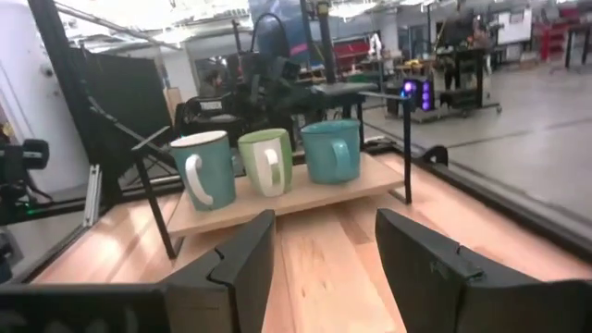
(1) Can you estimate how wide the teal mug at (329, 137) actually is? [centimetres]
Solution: My estimate is 9.5 centimetres.
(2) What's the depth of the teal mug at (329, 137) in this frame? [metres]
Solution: Depth: 0.500 metres.
